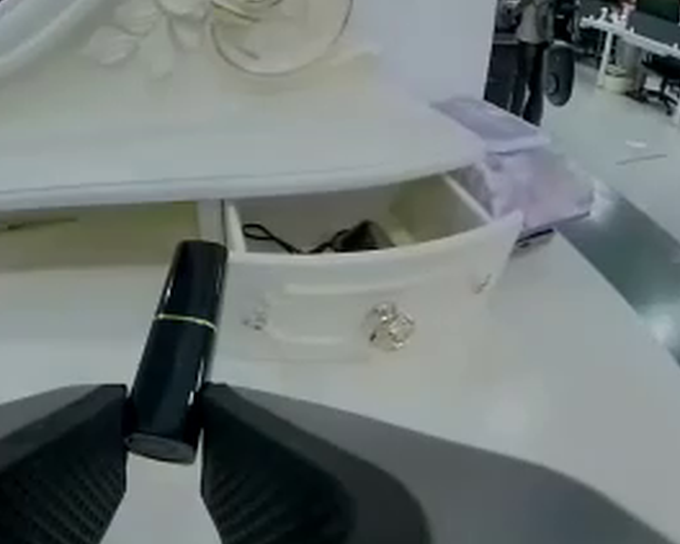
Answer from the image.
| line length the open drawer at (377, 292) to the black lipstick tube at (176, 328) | 110 millimetres |
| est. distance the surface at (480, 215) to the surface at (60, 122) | 307 millimetres |
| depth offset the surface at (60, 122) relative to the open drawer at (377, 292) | 36 millimetres |
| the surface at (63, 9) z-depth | 179 millimetres |
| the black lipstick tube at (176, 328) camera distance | 114 millimetres |
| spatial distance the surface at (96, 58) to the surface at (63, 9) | 47 millimetres |
